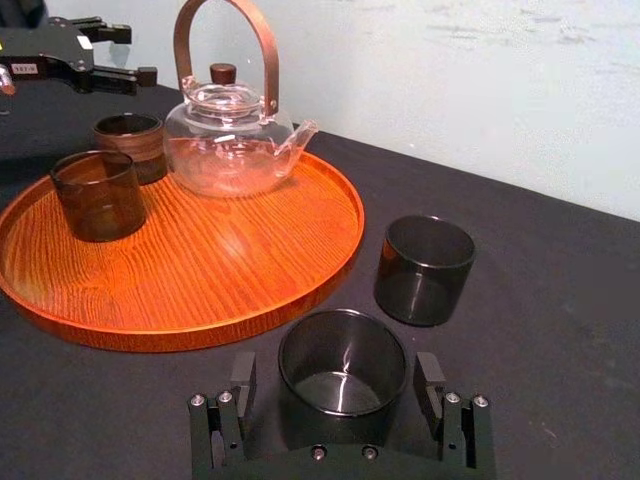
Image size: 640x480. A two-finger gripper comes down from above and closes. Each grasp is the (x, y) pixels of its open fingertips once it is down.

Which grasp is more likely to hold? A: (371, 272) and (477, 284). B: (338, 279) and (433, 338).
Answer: A

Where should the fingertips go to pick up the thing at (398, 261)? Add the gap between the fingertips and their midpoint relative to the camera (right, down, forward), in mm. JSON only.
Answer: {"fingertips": [[366, 255], [480, 287]], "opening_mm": 88, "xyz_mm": [76, 19, 302]}

